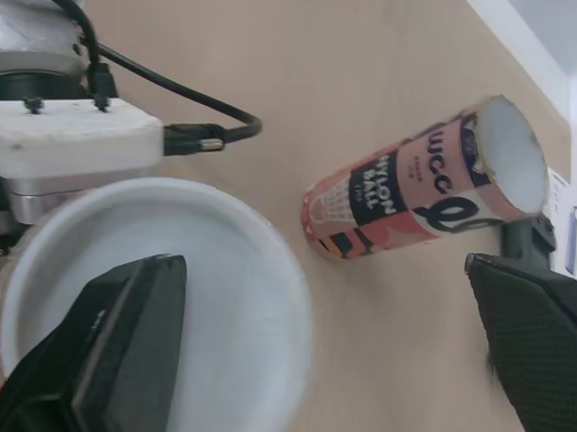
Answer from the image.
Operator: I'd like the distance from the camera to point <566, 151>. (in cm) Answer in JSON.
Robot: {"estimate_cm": 65.7}
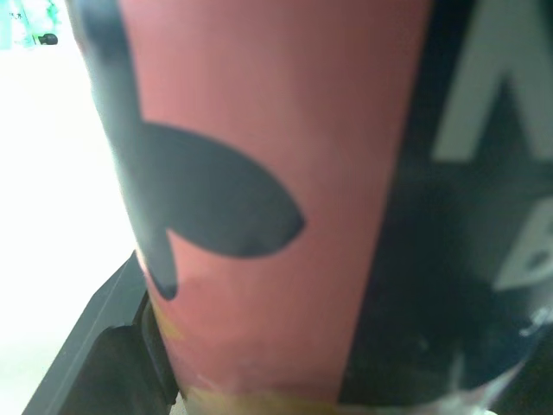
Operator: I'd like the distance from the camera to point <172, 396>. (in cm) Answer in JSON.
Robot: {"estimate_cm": 6.8}
